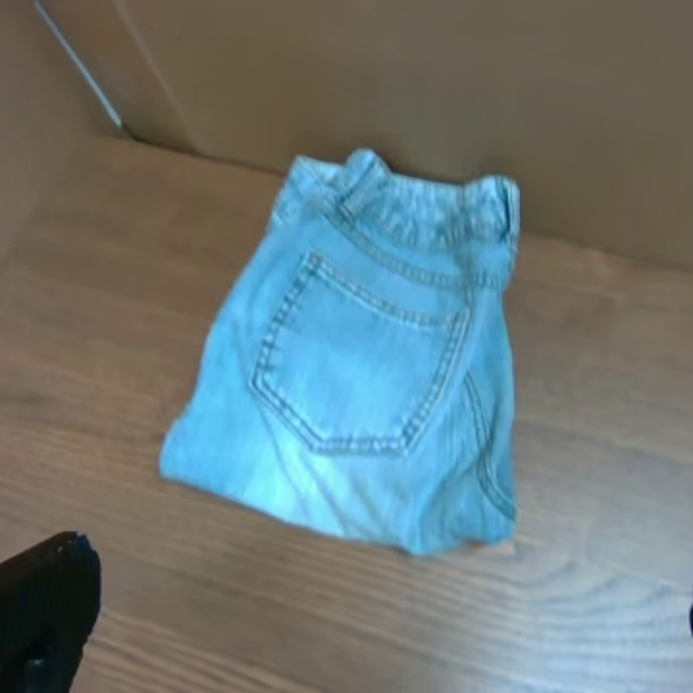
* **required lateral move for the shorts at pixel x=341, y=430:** left
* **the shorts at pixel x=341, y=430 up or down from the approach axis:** down
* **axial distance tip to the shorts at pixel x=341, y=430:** 10.6in
